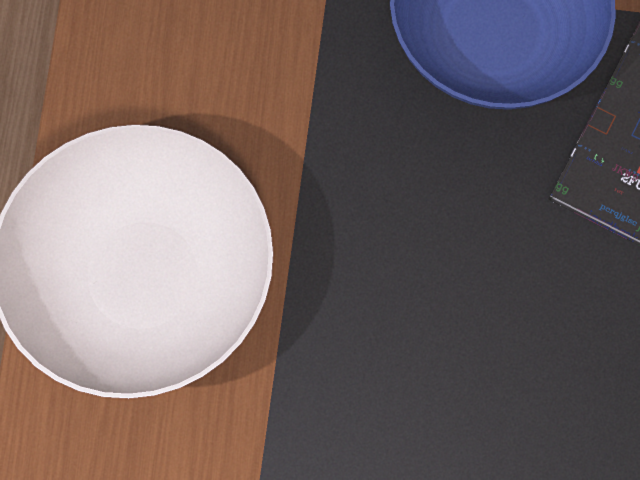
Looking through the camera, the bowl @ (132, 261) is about 78.4 centimetres away.
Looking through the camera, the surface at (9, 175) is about 163.8 centimetres away.
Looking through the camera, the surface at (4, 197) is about 162.9 centimetres away.
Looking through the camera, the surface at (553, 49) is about 82.9 centimetres away.
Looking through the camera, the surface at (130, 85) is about 82.6 centimetres away.
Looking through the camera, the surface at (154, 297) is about 77.7 centimetres away.
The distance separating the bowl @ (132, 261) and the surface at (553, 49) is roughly 35.9 centimetres.
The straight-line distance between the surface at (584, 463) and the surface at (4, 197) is 112.2 centimetres.
